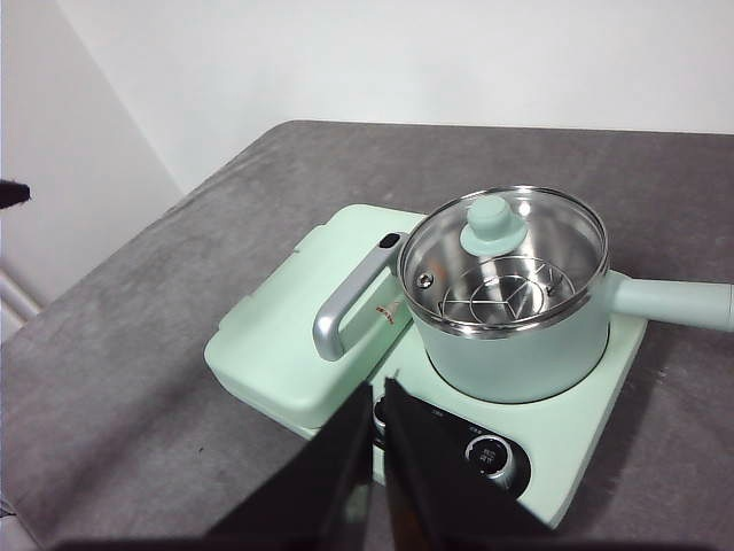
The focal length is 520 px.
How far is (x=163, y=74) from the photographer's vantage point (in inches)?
49.69

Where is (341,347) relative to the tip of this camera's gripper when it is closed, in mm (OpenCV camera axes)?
(-31, 33, 314)

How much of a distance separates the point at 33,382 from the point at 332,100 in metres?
0.680

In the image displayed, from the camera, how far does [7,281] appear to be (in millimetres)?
1295

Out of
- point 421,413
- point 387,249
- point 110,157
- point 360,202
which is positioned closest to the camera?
point 421,413

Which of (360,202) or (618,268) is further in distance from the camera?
(360,202)

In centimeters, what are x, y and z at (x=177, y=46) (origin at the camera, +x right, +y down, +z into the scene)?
(-43.9, -50.2, 114.6)

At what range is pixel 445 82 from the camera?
0.832m

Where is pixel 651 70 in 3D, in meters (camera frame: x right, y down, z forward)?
(0.345, -0.254, 0.650)

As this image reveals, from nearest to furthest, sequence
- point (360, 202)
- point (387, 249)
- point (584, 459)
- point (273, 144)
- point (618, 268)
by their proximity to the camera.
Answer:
1. point (584, 459)
2. point (387, 249)
3. point (618, 268)
4. point (360, 202)
5. point (273, 144)

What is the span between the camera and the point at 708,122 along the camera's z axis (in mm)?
652

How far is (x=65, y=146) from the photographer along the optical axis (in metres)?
1.329

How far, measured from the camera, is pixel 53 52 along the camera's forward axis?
4.082ft

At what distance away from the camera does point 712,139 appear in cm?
64.2

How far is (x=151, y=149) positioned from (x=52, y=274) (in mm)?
439

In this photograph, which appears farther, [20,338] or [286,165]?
[286,165]

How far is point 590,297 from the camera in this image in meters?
0.351

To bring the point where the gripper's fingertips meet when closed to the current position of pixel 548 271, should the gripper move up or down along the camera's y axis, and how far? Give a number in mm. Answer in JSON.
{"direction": "up", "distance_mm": 31}

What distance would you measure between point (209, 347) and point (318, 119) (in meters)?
0.679

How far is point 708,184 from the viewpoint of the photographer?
1.924 ft

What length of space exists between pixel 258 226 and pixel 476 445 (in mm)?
560

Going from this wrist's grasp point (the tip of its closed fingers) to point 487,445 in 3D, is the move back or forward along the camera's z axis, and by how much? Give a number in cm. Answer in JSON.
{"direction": "forward", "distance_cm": 23.8}

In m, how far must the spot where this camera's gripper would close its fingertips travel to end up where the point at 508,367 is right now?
0.265

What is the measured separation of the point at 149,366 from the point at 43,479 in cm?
15.9

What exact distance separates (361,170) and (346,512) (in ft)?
2.618

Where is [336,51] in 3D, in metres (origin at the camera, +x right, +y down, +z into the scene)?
(-0.070, -0.390, 0.909)

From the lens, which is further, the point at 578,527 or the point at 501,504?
the point at 578,527
